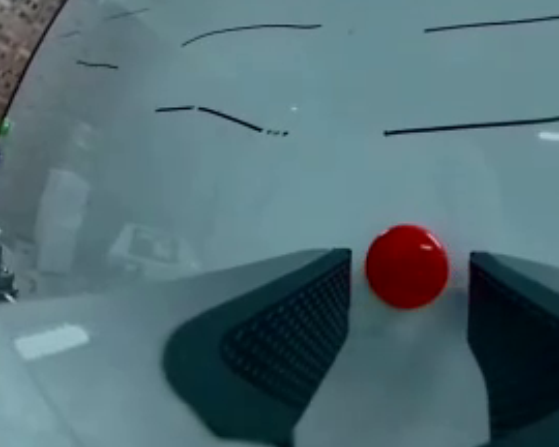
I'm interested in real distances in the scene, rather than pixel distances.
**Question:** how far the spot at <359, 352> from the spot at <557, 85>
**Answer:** The distance from the spot at <359, 352> to the spot at <557, 85> is 14.4 cm.

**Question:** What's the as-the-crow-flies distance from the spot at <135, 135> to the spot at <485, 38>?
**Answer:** Straight-line distance, the spot at <135, 135> to the spot at <485, 38>: 24.5 cm.

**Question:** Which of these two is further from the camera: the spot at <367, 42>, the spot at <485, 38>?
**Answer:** Between the spot at <367, 42> and the spot at <485, 38>, the object deeper in the scene is the spot at <367, 42>.

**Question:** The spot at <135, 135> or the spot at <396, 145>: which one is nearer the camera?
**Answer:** Of the spot at <135, 135> and the spot at <396, 145>, the lower depth value goes to the spot at <396, 145>.

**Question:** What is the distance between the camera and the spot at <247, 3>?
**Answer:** The distance between the lens and the spot at <247, 3> is 20.0 cm.

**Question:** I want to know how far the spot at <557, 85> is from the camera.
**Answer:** The distance from the camera to the spot at <557, 85> is 8.4 cm.

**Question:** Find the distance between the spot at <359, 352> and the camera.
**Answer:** The spot at <359, 352> sits 13.9 cm from the camera.

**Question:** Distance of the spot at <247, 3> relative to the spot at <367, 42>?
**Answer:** Going straight from the spot at <367, 42> to the spot at <247, 3> covers 11.6 cm.

